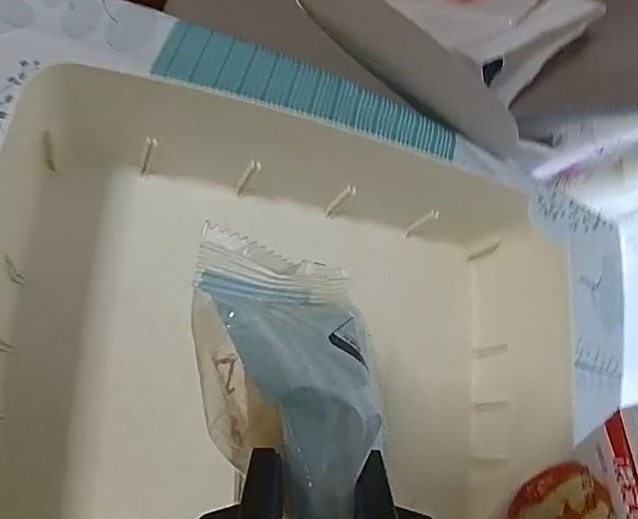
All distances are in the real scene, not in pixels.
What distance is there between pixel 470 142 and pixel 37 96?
1.065 feet

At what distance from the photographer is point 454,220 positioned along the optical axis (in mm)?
351

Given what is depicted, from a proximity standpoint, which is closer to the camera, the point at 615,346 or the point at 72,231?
the point at 72,231

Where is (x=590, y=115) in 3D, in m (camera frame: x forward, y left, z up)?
(0.488, -0.265, 0.147)

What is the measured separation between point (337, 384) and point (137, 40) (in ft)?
0.993

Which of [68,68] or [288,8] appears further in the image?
[288,8]

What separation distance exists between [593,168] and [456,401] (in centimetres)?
38.8

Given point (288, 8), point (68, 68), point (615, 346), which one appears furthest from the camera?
point (288, 8)

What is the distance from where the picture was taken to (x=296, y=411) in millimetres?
117

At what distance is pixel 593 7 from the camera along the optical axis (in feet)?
1.616

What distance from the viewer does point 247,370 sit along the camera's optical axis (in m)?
0.120

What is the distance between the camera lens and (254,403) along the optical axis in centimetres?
11.9

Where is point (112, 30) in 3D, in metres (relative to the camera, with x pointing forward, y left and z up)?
(0.332, 0.136, 0.157)

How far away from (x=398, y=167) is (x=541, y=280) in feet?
0.383

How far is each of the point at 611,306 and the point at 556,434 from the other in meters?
0.218

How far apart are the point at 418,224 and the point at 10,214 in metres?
0.243

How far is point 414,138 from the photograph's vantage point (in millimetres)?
407

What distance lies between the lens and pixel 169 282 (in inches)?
11.76

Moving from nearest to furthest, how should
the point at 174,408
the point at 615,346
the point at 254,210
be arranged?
the point at 174,408, the point at 254,210, the point at 615,346

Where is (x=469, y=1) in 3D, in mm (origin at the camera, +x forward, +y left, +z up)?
(581, -174, 304)

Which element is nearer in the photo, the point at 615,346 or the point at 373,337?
the point at 373,337

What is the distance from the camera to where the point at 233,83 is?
356 millimetres

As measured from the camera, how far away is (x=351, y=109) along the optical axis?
1.277 feet
